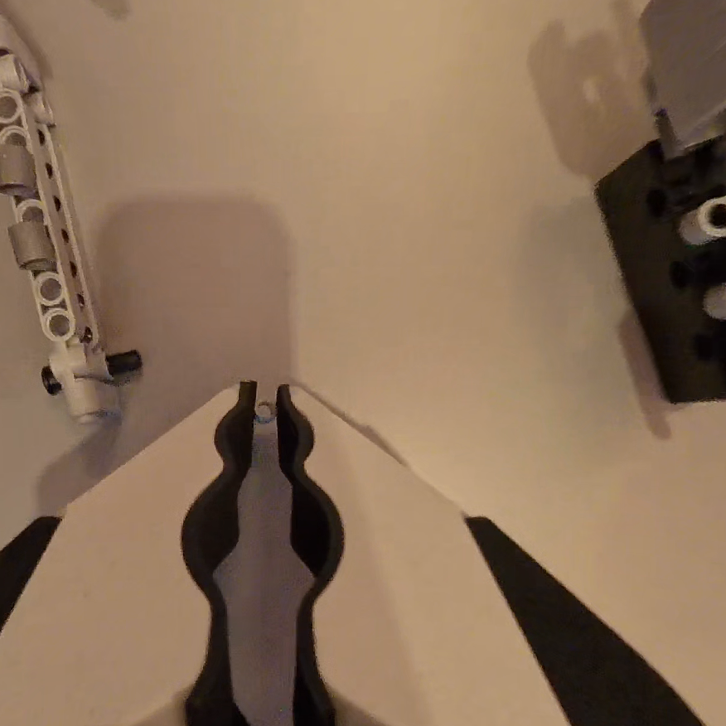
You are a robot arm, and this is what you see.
What distance is the spot at pixel (347, 256) from the camera at?
17.2 cm
The spot at pixel (385, 340): less than 40 cm from camera?
Yep
Where along the depth axis is the spot at pixel (128, 187), counting from the camera?
16.8 cm
Depth estimate for the spot at pixel (457, 65), please.
18.0 cm
